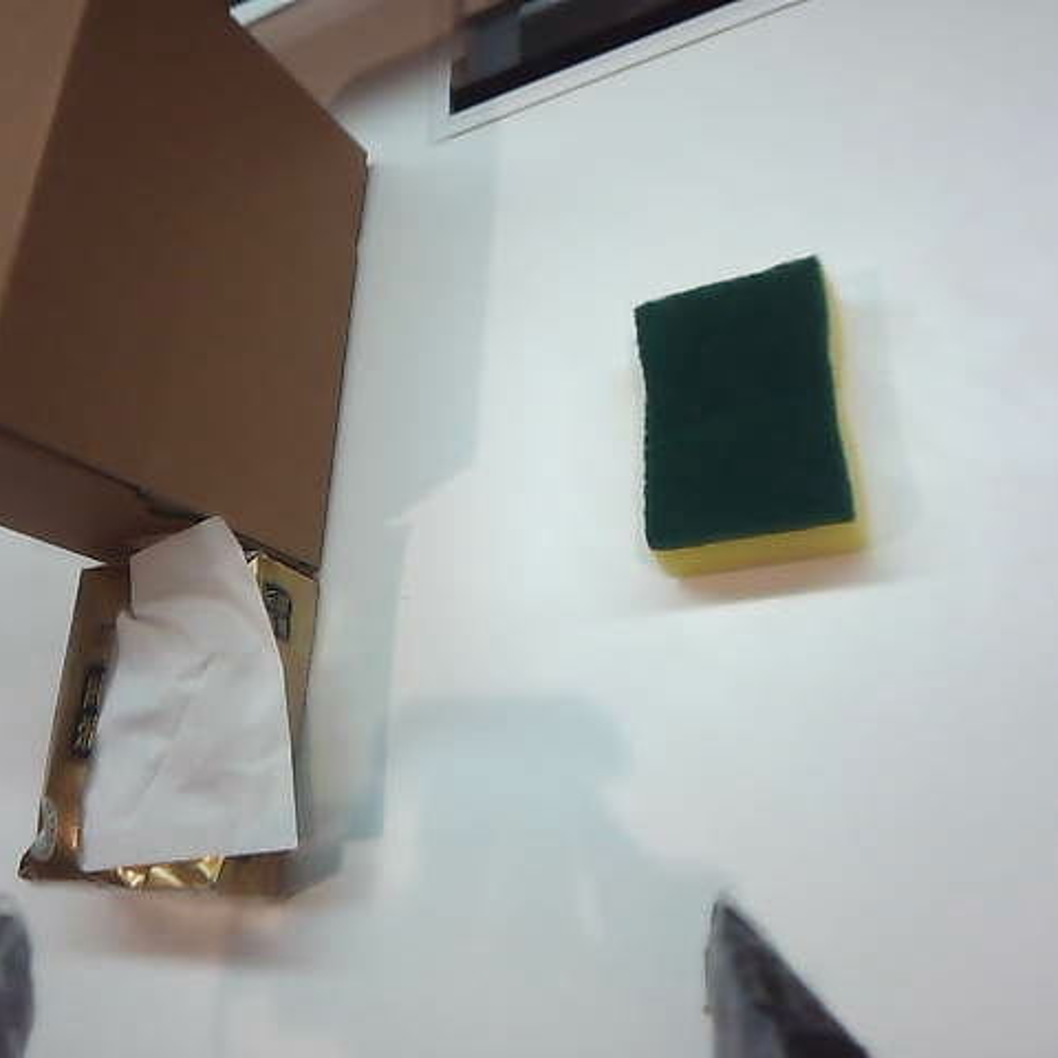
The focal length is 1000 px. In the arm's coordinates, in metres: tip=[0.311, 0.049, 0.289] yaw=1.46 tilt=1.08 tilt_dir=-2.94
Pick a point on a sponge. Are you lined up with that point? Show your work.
Sponge: at (743, 406)
Going straight down, the gripper lands at: (870, 991)
Error right in the image ≈ -0.009 m
Error up in the image ≈ 0.185 m
Image right, in the arm's axes = (cos(yaw), sin(yaw)) = (cos(1.46), sin(1.46)) = (0.111, 0.994)
Image up, in the arm's axes = (-sin(yaw), cos(yaw)) = (-0.994, 0.111)
Move = error right × image right + error up × image up = -0.009 × (0.111, 0.994) + 0.185 × (-0.994, 0.111) = (-0.185, 0.012) m
Target = tip + move = (0.311, 0.049) + (-0.185, 0.012) = (0.126, 0.061) m
Length of the move = √((-0.185)² + 0.012²) = 0.185 m
Lined up (within 0.02 m)? 0.185 ≥ 0.02, so no
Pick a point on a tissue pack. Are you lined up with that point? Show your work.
Tissue pack: at (181, 726)
Going straight down, the gripper lands at: (870, 991)
Error right in the image ≈ -0.230 m
Error up in the image ≈ 0.088 m
Image right, in the arm's axes = (cos(yaw), sin(yaw)) = (cos(1.46), sin(1.46)) = (0.111, 0.994)
Image up, in the arm's axes = (-sin(yaw), cos(yaw)) = (-0.994, 0.111)
Move = error right × image right + error up × image up = -0.230 × (0.111, 0.994) + 0.088 × (-0.994, 0.111) = (-0.113, -0.219) m
Target = tip + move = (0.311, 0.049) + (-0.113, -0.219) = (0.198, -0.170) m
Length of the move = √((-0.113)² + (-0.219)²) = 0.246 m
Lined up (within 0.02 m)? 0.246 ≥ 0.02, so no
